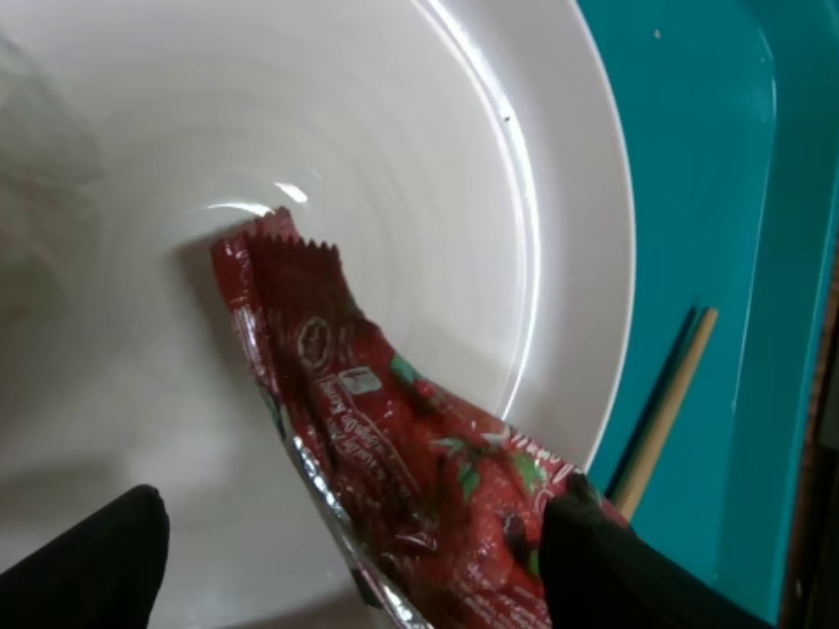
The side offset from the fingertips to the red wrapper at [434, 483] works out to 1.4 cm right.
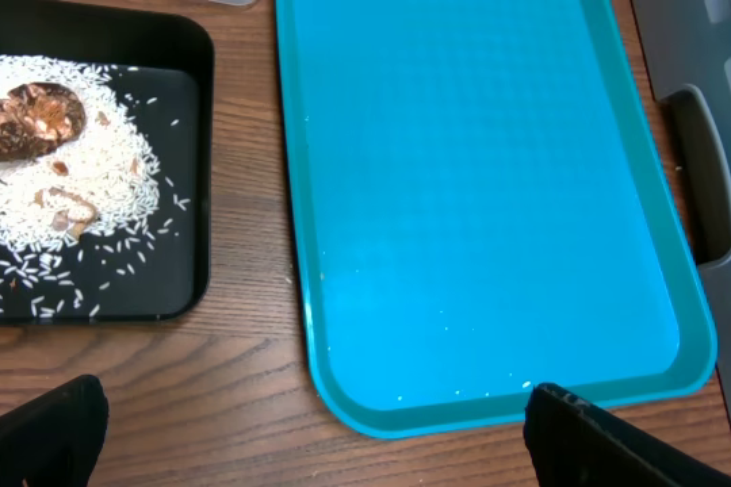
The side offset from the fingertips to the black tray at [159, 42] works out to 10.1 cm left.
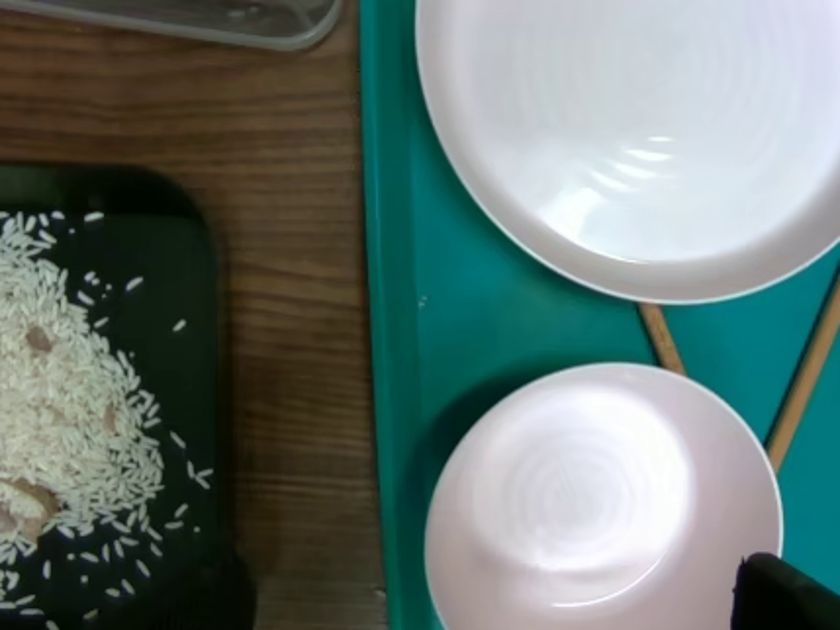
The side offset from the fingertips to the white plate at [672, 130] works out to 6.7 cm right.
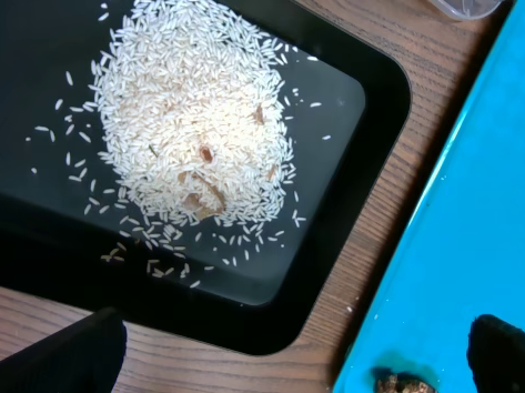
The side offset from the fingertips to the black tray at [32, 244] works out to 15.6 cm left.
